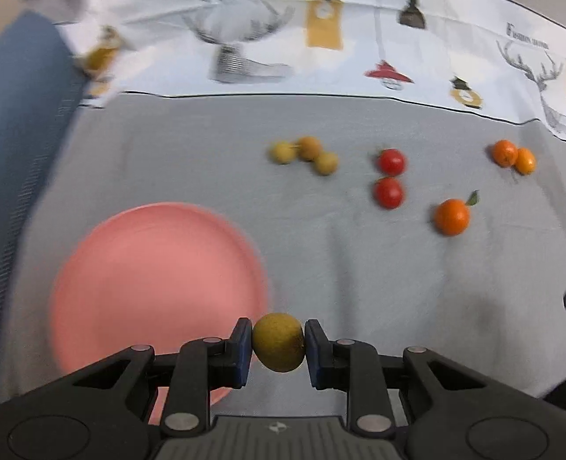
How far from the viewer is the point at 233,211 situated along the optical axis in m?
0.34

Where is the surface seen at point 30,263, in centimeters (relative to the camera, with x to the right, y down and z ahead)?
(-26.3, 3.0, 26.4)

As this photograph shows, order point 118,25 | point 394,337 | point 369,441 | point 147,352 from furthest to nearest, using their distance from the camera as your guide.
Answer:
point 118,25 → point 394,337 → point 147,352 → point 369,441

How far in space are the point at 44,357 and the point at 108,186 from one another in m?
0.20

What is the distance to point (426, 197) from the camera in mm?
352

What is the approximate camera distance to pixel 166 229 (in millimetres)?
303

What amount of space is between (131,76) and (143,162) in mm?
205

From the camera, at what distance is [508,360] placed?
0.25 m

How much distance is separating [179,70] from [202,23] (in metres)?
0.11

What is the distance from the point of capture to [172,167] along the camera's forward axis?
0.36m

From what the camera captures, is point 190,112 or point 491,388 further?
point 190,112

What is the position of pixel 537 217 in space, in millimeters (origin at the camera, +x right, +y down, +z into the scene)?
(346, -23, 347)

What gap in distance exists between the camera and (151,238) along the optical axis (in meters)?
0.30

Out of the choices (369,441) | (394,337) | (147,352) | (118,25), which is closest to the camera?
(369,441)

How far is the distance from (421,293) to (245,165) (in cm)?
23.4

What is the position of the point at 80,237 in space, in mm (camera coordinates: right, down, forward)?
(-211, 5, 295)

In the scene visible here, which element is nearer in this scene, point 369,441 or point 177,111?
point 369,441

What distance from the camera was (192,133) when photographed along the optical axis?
1.278 feet

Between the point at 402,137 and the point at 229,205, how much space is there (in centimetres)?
24.2

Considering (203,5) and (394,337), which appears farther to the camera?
(203,5)

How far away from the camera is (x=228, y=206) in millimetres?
339

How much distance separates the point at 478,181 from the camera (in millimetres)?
371

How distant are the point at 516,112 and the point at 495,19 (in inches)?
8.86
